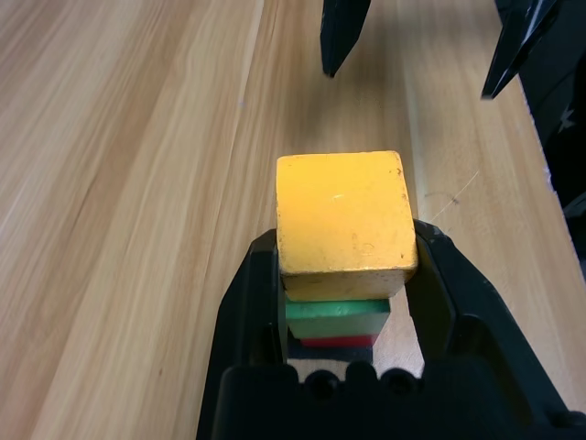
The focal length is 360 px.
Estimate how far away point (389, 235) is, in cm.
10.7
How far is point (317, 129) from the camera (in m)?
0.290
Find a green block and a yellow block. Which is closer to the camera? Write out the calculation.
Green block: at (309, 318), depth ≈ 13.1 cm
Yellow block: at (344, 222), depth ≈ 10.9 cm
Depths: 10.9 < 13.1
Closer to the camera: yellow block
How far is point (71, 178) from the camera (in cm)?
28.1
